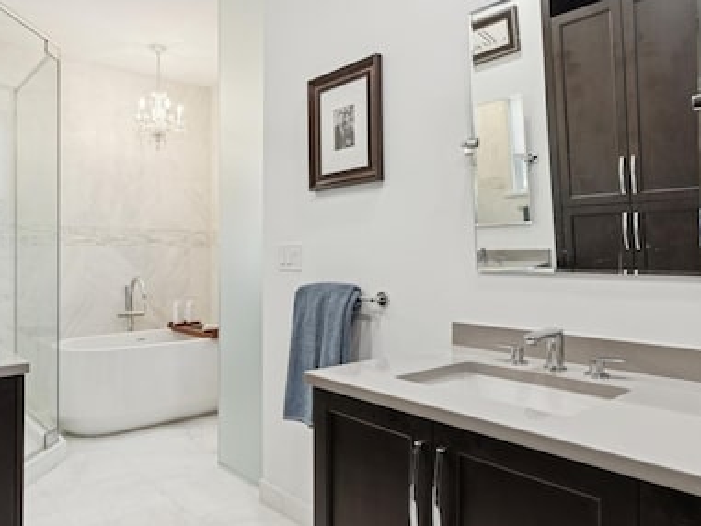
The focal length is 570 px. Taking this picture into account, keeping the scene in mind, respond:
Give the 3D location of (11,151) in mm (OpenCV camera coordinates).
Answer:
(-2147, -706, 3427)

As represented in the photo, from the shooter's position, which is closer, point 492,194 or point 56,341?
point 492,194

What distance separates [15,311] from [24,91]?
142 centimetres

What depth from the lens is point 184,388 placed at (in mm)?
3981

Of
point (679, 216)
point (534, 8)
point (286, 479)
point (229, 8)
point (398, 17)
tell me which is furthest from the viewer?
point (229, 8)

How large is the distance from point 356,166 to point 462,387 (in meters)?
0.99

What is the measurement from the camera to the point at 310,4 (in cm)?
252

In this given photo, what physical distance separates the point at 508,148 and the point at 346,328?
895mm

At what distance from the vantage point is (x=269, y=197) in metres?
2.77

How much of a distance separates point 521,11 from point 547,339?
3.18 feet

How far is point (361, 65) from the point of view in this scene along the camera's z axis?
2.25m

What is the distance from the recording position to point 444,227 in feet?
6.48

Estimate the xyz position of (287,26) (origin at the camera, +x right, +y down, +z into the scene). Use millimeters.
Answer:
(-299, -1112, 2651)

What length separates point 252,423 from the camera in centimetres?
297

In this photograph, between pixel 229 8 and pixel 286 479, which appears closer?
pixel 286 479

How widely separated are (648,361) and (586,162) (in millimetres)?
550

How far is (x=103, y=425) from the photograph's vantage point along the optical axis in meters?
3.62

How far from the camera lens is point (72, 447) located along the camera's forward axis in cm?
343

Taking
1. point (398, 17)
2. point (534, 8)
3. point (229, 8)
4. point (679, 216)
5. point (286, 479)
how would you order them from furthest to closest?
1. point (229, 8)
2. point (286, 479)
3. point (398, 17)
4. point (534, 8)
5. point (679, 216)

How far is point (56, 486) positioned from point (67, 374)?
36.2 inches

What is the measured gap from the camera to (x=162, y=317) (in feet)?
16.0

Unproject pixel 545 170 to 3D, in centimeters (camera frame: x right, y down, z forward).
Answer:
(57, -27, 173)

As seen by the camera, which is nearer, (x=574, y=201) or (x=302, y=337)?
(x=574, y=201)
